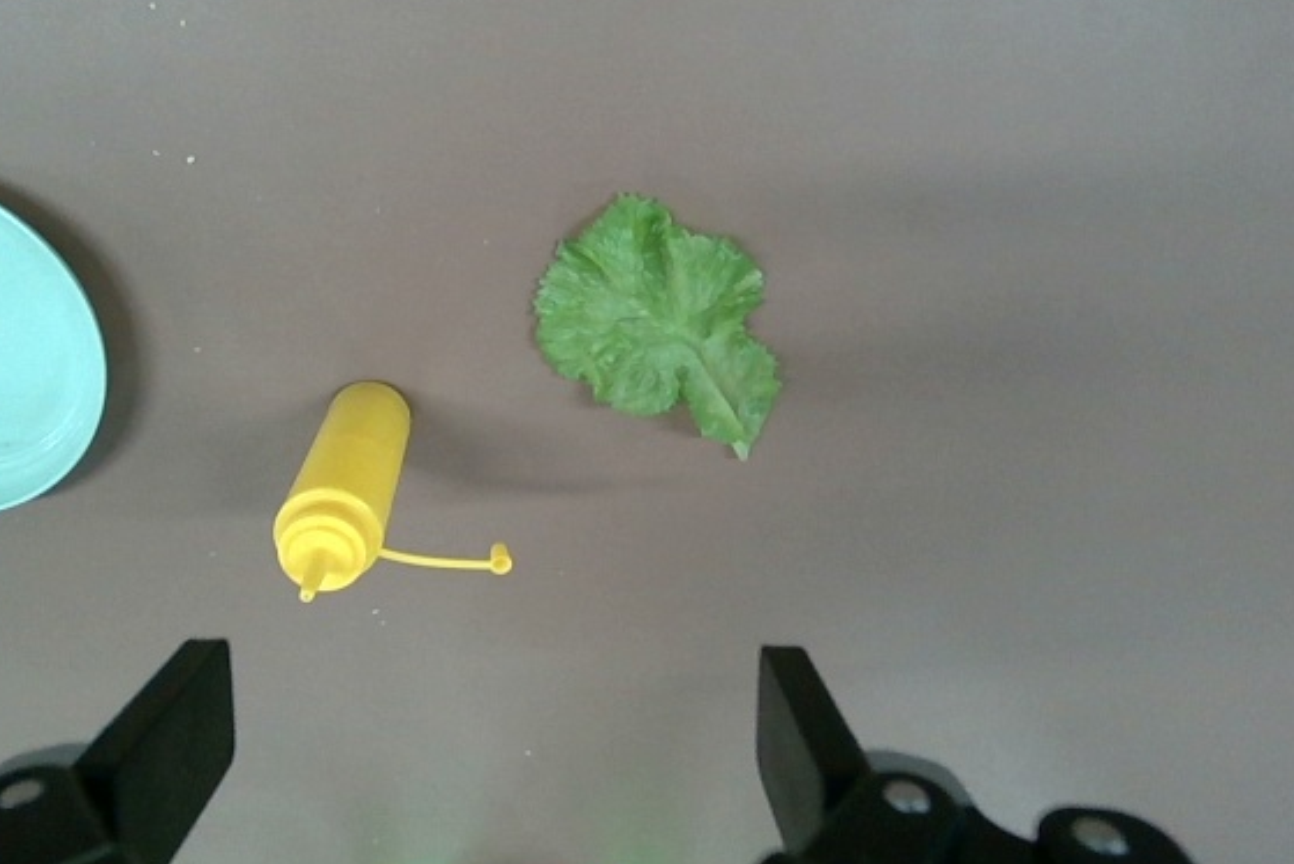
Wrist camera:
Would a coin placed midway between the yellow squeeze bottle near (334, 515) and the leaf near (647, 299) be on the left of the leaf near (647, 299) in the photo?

Yes

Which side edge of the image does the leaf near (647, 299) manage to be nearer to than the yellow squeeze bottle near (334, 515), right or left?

Right

